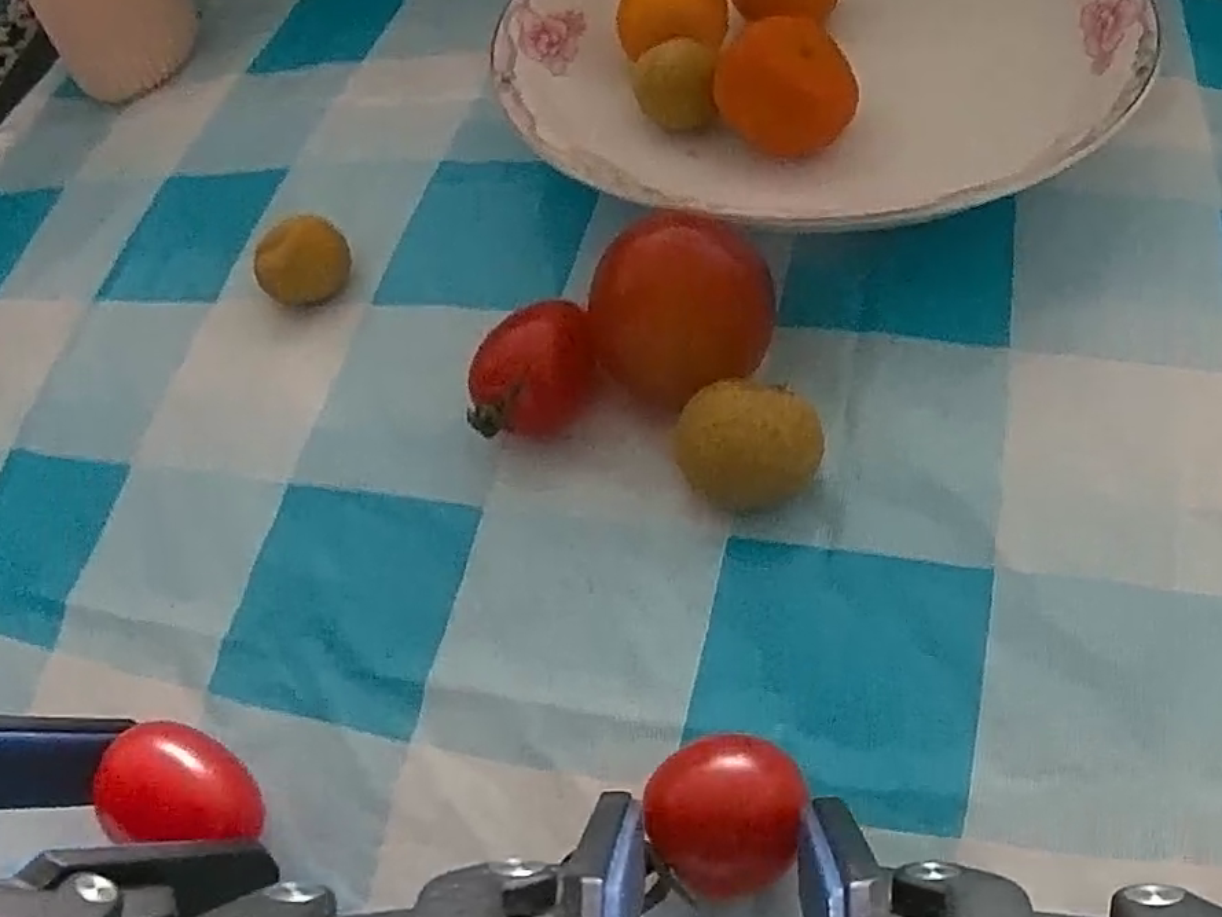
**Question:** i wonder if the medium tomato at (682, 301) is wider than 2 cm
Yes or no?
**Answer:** yes

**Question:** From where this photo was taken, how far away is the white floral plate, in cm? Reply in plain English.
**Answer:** That's 26 cm.

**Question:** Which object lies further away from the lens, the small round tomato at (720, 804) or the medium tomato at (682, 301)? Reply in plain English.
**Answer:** The medium tomato is more distant.

